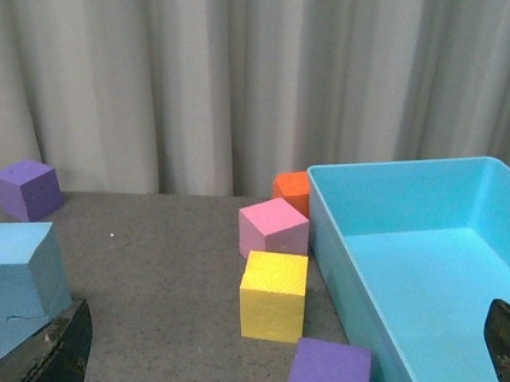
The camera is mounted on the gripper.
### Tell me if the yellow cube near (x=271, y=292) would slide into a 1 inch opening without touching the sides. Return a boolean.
false

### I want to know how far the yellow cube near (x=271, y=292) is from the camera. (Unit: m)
0.433 metres, roughly.

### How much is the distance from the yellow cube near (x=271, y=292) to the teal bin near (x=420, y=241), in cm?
27.0 centimetres or so.

